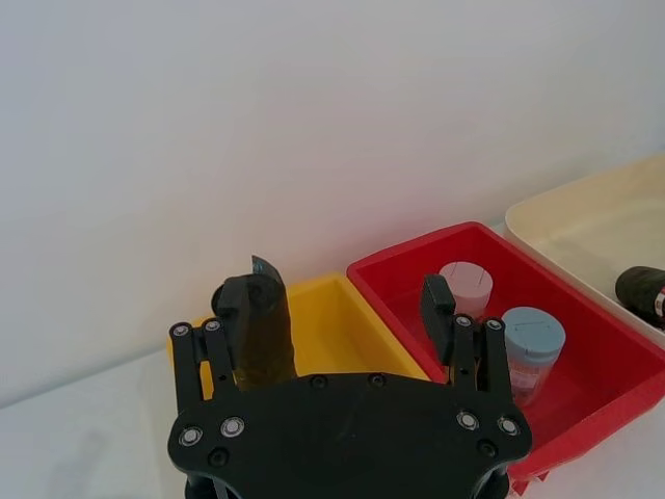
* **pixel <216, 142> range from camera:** 36.3 centimetres
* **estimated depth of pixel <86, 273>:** 37.4 centimetres
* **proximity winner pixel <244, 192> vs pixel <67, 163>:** pixel <67, 163>
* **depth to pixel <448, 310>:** 16.1 centimetres
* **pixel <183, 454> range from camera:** 9.7 centimetres
